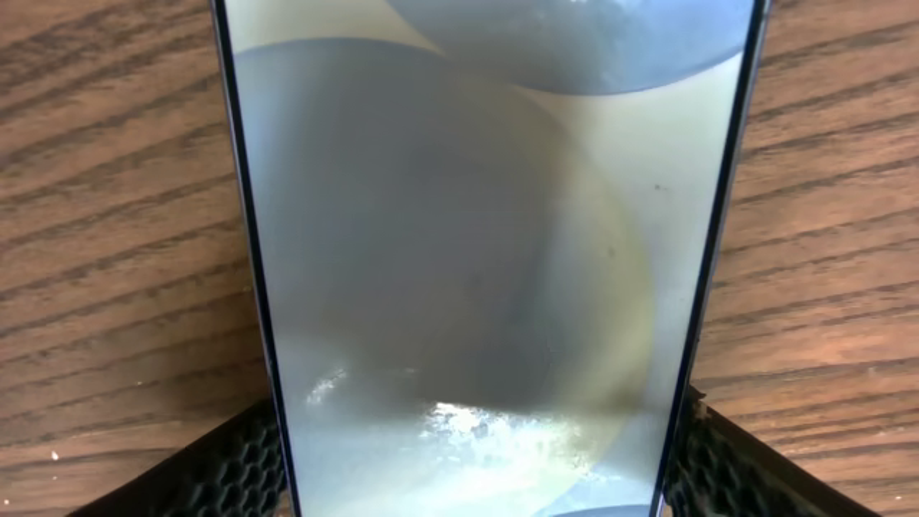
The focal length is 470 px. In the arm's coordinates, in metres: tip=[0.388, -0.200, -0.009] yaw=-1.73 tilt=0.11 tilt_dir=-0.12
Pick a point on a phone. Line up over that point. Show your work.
Phone: pixel (474, 246)
Where the gripper would land: (456, 424)
Error right in the image ~ 0.003 m
Error up in the image ~ 0.041 m
Image right, in the arm's axes = (cos(yaw), sin(yaw)) = (cos(-1.73), sin(-1.73)) = (-0.159, -0.987)
Image up, in the arm's axes = (-sin(yaw), cos(yaw)) = (0.987, -0.159)
Move = error right * image right + error up * image up = 0.003 * (-0.159, -0.987) + 0.041 * (0.987, -0.159) = (0.040, -0.009) m
Target = tip + move = (0.388, -0.200) + (0.040, -0.009) = (0.428, -0.209) m
Distance to move = sqrt(0.040**2 + (-0.009)**2) = 0.041 m
Lined up before the move (within 0.02 m)? 0.041 >= 0.02, so no
